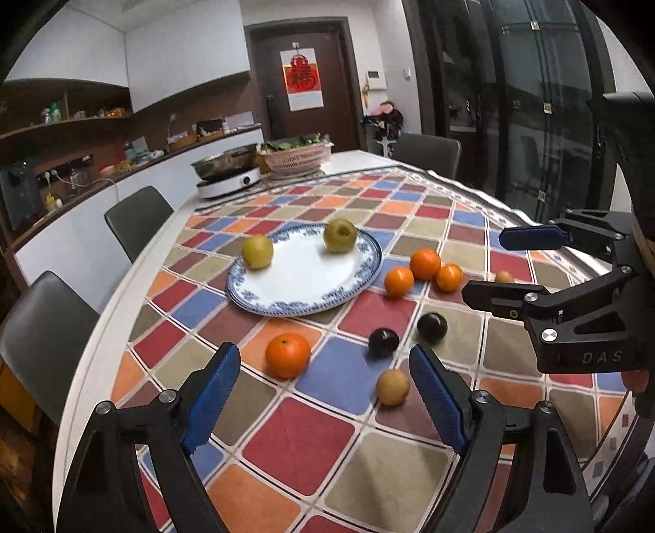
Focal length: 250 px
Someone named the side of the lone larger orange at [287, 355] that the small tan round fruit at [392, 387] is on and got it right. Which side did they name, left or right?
Right
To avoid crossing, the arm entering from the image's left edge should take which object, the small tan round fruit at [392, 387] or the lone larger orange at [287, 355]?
The lone larger orange
